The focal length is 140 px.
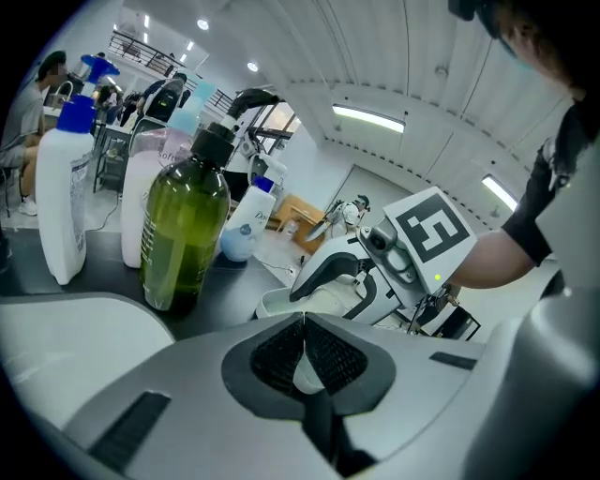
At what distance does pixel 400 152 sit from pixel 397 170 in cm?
63.5

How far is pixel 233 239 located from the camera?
20.2cm

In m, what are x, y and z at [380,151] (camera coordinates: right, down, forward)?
(1.746, -2.050, 2.626)

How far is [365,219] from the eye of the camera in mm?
3261

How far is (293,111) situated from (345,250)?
362.0cm

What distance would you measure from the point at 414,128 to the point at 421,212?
2.698m

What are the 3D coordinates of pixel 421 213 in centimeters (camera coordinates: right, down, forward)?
(11.5, -2.8, 11.2)

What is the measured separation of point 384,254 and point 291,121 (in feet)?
20.320

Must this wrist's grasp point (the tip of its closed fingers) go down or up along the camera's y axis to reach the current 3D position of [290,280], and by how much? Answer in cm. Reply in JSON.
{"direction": "down", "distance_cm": 45.2}

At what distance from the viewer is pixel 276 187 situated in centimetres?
373.0

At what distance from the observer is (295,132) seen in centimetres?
399.5

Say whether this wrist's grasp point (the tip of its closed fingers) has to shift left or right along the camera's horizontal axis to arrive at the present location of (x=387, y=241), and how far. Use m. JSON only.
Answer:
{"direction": "right", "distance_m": 0.075}

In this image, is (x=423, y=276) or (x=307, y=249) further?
(x=307, y=249)

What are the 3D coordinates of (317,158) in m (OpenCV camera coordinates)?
(0.433, -2.412, 3.722)

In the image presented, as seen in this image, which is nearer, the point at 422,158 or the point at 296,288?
the point at 296,288

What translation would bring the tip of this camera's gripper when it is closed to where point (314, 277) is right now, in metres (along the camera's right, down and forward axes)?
(0.007, -0.009, 0.064)

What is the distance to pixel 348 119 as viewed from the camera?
87.72 inches

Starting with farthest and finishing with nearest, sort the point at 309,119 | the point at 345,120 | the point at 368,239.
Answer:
the point at 309,119 → the point at 345,120 → the point at 368,239

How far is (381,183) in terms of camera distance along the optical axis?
121.30 inches

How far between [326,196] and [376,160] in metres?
1.567

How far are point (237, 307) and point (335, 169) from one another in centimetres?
405.0

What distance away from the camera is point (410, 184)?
104.55 inches

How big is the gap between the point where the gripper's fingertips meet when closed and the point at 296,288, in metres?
0.063

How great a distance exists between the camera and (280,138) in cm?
450.0

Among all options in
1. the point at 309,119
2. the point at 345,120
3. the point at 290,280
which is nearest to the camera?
the point at 290,280

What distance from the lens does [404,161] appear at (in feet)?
7.797

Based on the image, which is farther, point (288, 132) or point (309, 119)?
point (288, 132)
